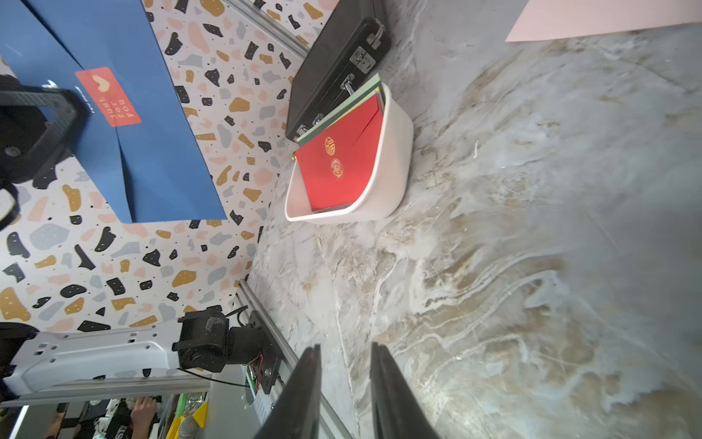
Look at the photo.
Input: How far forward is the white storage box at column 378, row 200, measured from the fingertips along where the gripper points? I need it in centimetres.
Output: 19.3
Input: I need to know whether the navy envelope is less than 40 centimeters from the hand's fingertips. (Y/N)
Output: Y.
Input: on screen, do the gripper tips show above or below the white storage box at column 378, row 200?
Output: Below.
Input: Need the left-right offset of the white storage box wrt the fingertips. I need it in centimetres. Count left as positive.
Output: -3.5
